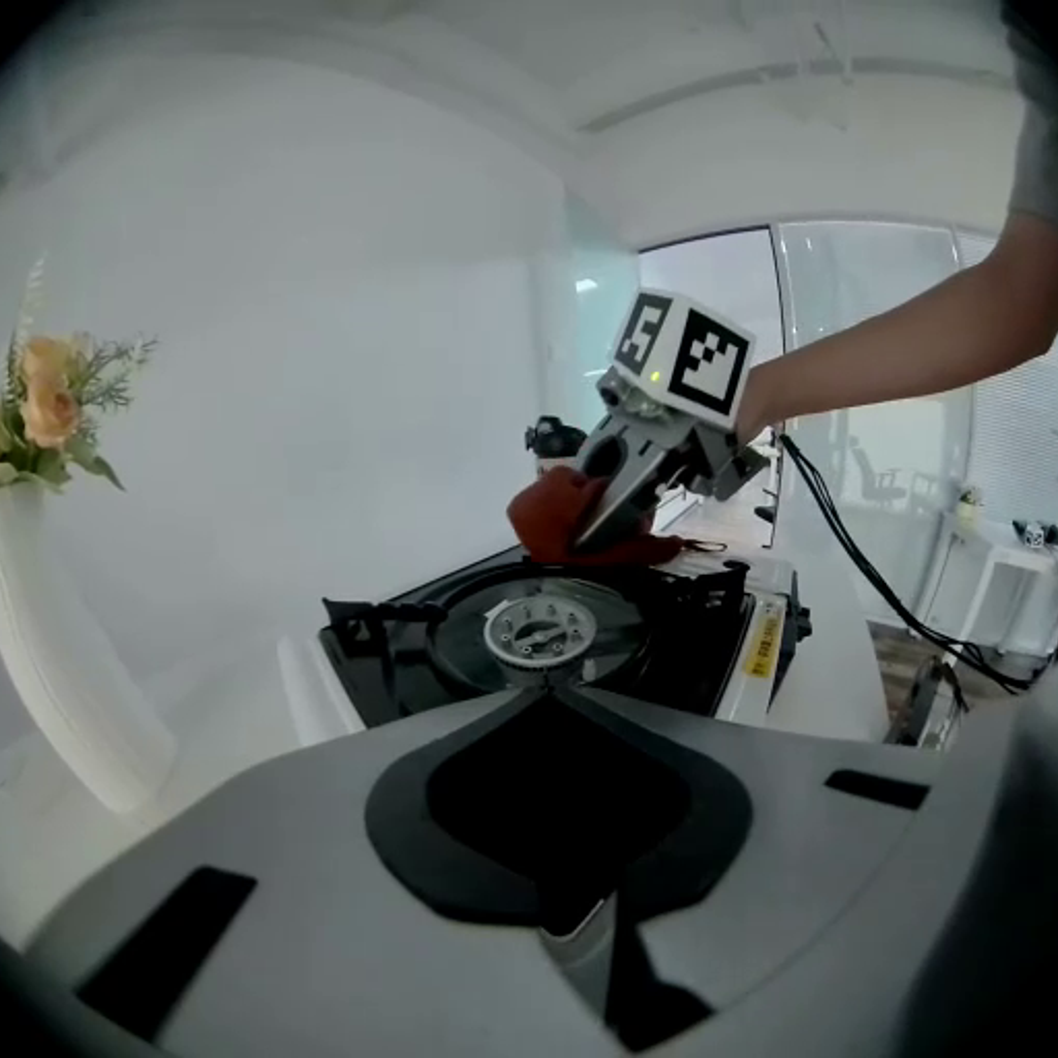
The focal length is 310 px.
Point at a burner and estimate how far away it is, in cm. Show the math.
Location: (538, 625)
Edge pixels: (484, 632), (596, 632)
Apparent size = 596 - 484 = 112 px
Physical size ~ 6.7 cm
Depth = focal length * physical size / apparent size = 310 * 6.7 / 112 = 18.5 cm
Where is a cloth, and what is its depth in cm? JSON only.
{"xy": [552, 515], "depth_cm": 22.6}
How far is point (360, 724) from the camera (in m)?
0.117
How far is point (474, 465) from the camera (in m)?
1.108
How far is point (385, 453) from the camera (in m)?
0.859
